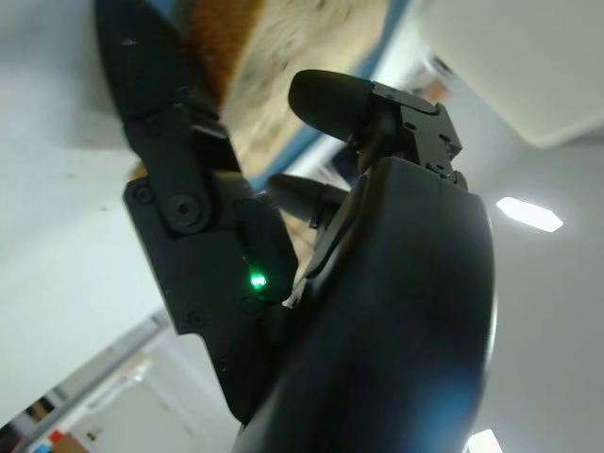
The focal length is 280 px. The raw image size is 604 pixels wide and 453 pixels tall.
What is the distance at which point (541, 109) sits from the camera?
9.27 inches

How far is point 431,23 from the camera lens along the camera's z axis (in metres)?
0.249

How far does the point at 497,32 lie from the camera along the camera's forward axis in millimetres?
222

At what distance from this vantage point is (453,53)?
0.255 meters

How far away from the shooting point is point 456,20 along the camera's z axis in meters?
0.235

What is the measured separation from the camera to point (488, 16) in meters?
0.219

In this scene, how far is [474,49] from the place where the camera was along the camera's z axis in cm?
24.1

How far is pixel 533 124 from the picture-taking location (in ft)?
0.811
